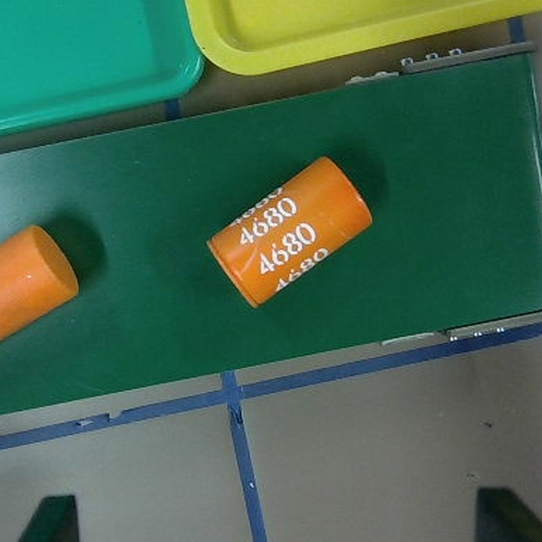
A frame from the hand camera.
| the orange cylinder seen at [23, 277] distance to camera | 35.2 cm. |
| sideways alignment to the orange cylinder seen at [23, 277] | 12.1 cm to the left. |
| Wrist-cam up/down from the gripper axis toward the orange cylinder seen at [23, 277] | Up. |
